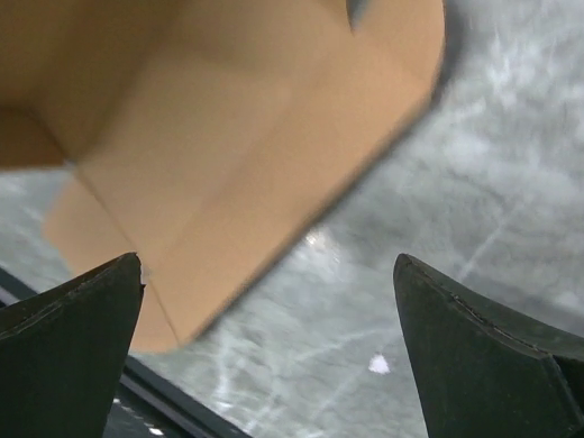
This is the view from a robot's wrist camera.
Point [72, 417] lies at roughly 10.0cm from the camera.
The distance between the camera and point [218, 138] comes out to 23.2cm.
The distance between the lens and point [281, 17] is 20.9cm.
Point [254, 73] has a depth from the camera of 21.9cm.
Comparing point [496, 251] and point [306, 407], the more distant object is point [306, 407].
The distance of point [72, 417] from point [218, 138] is about 15.9cm.
